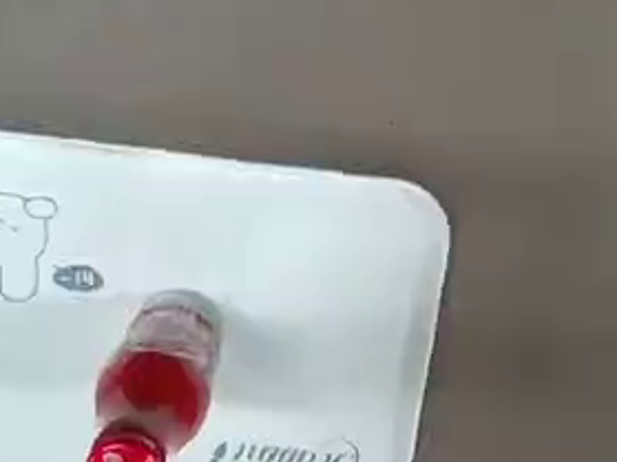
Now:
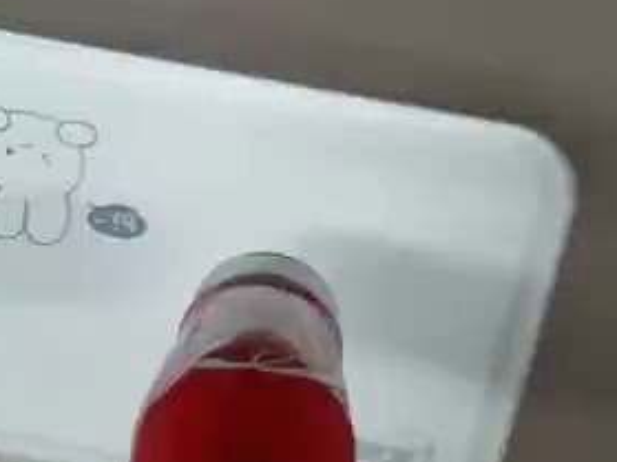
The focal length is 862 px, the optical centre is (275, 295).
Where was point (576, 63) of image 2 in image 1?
[439, 126]
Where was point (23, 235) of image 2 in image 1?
out of view
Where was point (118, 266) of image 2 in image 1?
[80, 316]
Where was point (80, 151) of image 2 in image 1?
[44, 222]
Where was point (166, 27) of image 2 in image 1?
[110, 118]
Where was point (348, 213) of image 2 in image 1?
[269, 258]
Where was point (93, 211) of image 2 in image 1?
[58, 271]
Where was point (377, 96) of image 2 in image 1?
[284, 162]
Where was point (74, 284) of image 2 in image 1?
[44, 334]
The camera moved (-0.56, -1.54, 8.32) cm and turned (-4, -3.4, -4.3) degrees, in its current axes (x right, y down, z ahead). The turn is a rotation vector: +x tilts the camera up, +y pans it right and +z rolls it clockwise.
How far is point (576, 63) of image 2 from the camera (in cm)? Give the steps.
Match in image 1: (439, 126)
Lens distortion: small
Without the rotation = (439, 126) rotated by (4, 3.4, 4.3) degrees = (511, 75)
Parallax in x = 511 − 576 = -65 px
Pixels from centre = 511 − 275 = 236 px
Depth = (focal length × move right − pixels from centre × move ahead) / parallax = (862 × (-0.56) − 236 × 8.32) / (-65) = (-482.72 − 1963.52) / (-65) = -2446.24 / (-65) = 37.6 cm
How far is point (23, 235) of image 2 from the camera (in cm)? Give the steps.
Match in image 1: out of view, so can't triangulate
Estimated depth ≈ 41.4 cm
